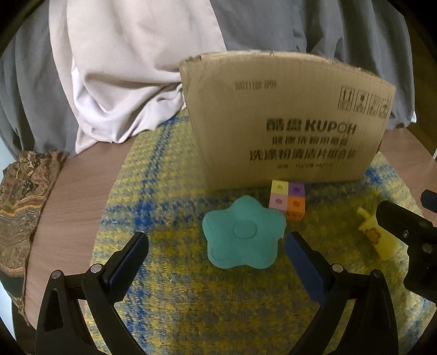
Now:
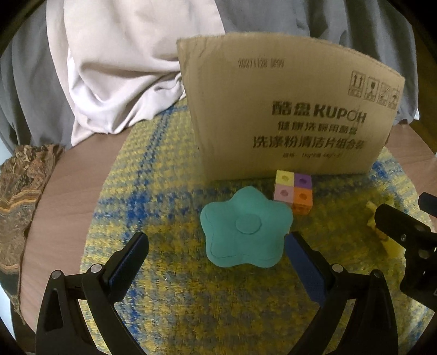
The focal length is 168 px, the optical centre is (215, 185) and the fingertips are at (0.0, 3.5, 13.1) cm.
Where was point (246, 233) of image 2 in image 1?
[244, 238]
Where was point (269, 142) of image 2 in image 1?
[264, 155]
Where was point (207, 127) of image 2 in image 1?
[208, 143]
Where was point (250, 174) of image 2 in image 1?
[248, 184]
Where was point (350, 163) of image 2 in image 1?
[343, 171]
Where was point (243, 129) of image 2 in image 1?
[240, 144]
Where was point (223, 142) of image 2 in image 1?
[222, 156]
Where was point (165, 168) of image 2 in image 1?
[169, 177]
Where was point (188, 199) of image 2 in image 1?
[191, 207]
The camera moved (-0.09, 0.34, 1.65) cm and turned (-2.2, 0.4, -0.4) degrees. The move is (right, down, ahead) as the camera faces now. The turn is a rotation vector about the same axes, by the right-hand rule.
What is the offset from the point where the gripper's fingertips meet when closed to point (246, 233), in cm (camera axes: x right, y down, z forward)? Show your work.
In image 1: (244, 238)
Lens distortion: small
With the camera's turn undone = (244, 238) rotated by (2.2, -0.4, 0.4) degrees = (242, 231)
Shift in x = 242 - 246 = -4 px, too small to triangulate
Estimated depth ≈ 12.3 cm
Right of the camera ≈ 2.4 cm
Down from the camera ≈ 3.7 cm
Offset = (right, down, depth) - fingertips = (2.4, 3.7, 12.3) - (0.0, 3.5, 13.1) = (2.4, 0.2, -0.8) cm
If I closed now, would that point be between the fingertips? maybe
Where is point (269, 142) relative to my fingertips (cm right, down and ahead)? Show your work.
In image 1: (264, 155)
Lens distortion: small
With the camera's turn undone = (264, 155) rotated by (2.2, -0.4, 0.4) degrees = (263, 149)
Shift in y = 149 - 142 = 7 px, too small to triangulate
Estimated depth ≈ 14.6 cm
Right of the camera ≈ 4.9 cm
Down from the camera ≈ -3.9 cm
Offset = (right, down, depth) - fingertips = (4.9, -3.9, 14.6) - (0.0, 3.5, 13.1) = (4.9, -7.4, 1.5) cm
If I closed now, would that point be between the fingertips? no
